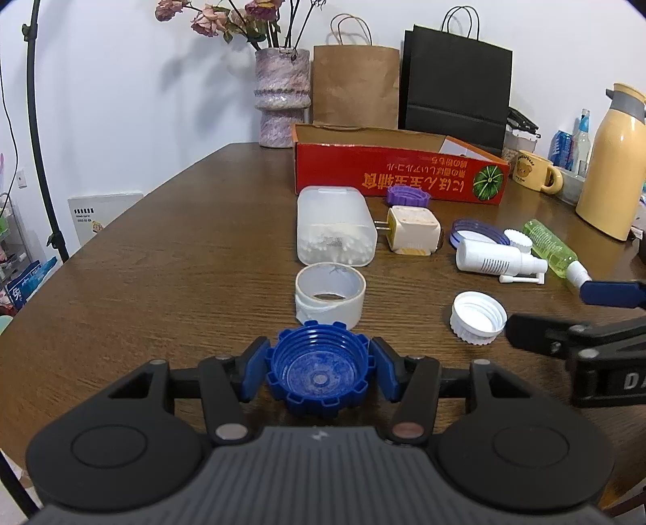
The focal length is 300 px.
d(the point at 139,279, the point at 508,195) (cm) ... 59
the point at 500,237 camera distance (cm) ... 29
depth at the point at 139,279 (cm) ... 22
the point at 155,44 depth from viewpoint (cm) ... 59
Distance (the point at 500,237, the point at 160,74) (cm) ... 93
